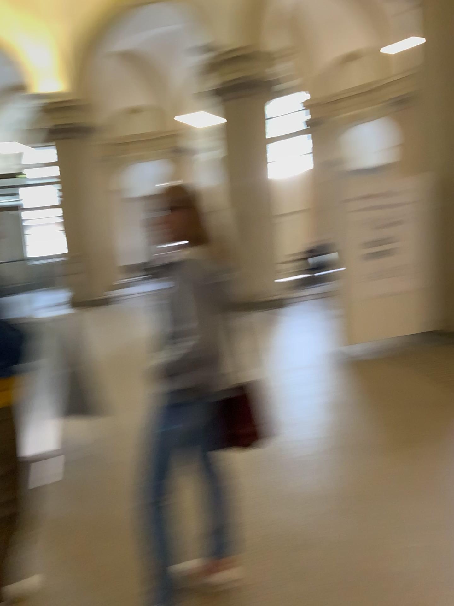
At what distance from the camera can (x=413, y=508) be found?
257cm

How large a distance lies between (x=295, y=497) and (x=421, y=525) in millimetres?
655

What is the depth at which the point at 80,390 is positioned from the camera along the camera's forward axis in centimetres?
420

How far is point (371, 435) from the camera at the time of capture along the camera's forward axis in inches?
138

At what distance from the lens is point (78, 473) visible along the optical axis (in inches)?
129

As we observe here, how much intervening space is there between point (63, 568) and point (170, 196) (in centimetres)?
174

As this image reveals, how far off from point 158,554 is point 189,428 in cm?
46

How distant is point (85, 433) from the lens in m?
3.96

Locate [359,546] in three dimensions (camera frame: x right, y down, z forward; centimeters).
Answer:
(60, 112, 230)

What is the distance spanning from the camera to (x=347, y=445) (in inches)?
133

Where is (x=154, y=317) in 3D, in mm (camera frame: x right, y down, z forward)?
(-253, 55, 1728)

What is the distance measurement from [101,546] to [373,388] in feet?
9.25

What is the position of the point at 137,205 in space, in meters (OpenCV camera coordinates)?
(-0.35, -0.36, 1.94)

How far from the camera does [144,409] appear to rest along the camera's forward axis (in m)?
1.84

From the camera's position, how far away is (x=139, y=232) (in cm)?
192

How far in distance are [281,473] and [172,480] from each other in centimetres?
66

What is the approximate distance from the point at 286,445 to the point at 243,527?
1023mm

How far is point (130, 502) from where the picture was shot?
192 cm
